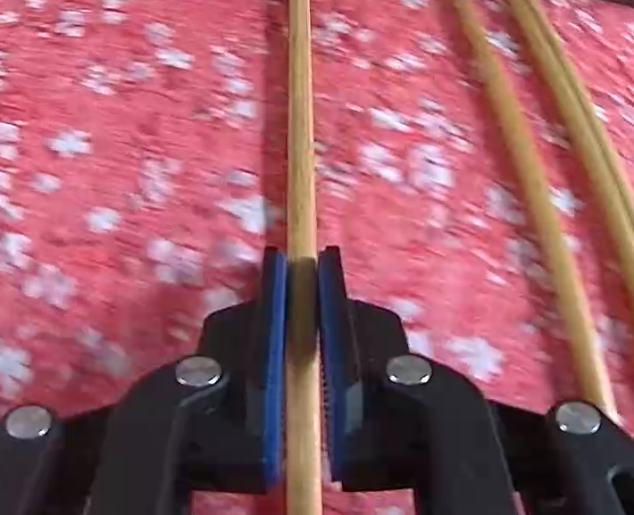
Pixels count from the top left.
1. Is it the spot at pixel (101, 105) or the spot at pixel (122, 329) that's farther from the camera?
A: the spot at pixel (122, 329)
B: the spot at pixel (101, 105)
B: the spot at pixel (101, 105)
2. Okay, the spot at pixel (614, 205) versus the spot at pixel (600, 70): which one's closer to the camera?
A: the spot at pixel (614, 205)
B: the spot at pixel (600, 70)
A: the spot at pixel (614, 205)
3. For the spot at pixel (336, 128) and the spot at pixel (196, 375), whose distance to the camera is larger?
A: the spot at pixel (196, 375)
B: the spot at pixel (336, 128)
B: the spot at pixel (336, 128)
